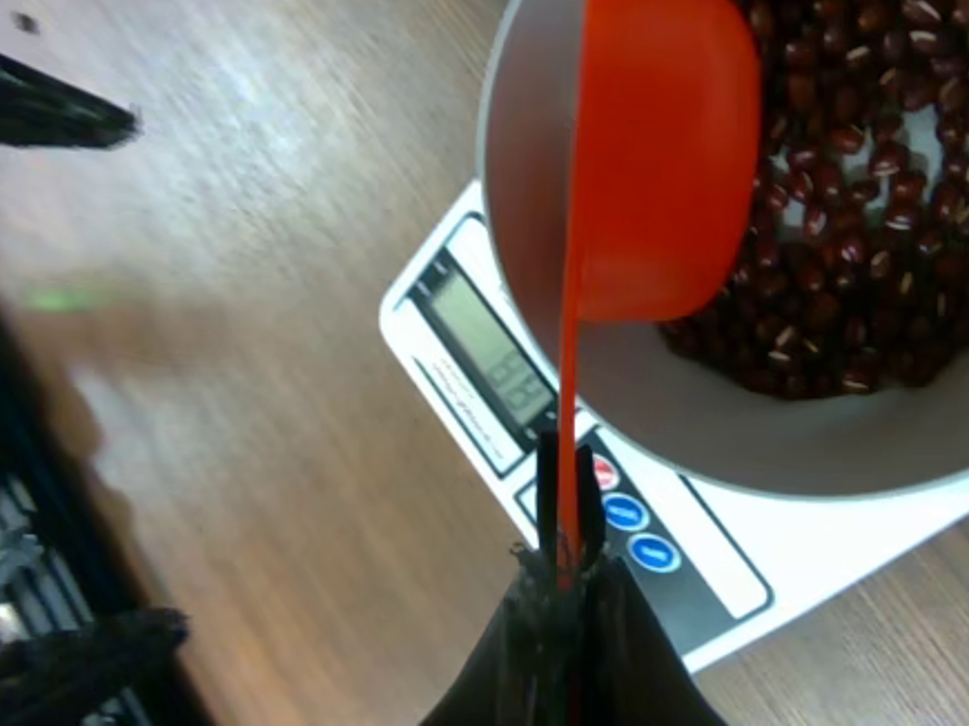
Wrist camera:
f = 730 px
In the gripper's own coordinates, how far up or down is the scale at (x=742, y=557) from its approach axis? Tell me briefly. Go 2.7 inches down.
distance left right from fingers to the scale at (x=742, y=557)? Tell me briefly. It's 1.7 inches right.
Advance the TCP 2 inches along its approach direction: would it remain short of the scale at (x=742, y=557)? Yes.
